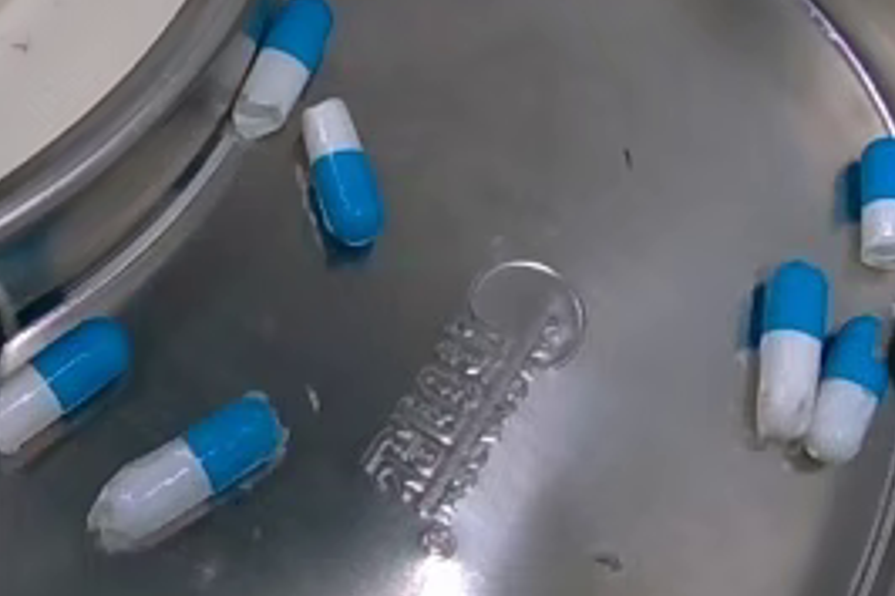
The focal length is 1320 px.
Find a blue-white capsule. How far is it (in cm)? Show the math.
Pixel: (227, 446)
Opposite edges: (95, 531), (277, 422)
Apparent size = √((277 - 95)² + (531 - 422)²) = 212 px
Physical size ≈ 2.4 cm
Distance from the camera = focal length · physical size / apparent size = 1320 · 2.4 / 212 = 14.9 cm
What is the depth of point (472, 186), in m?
0.173
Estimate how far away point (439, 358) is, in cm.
16.3
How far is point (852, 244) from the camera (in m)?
0.177
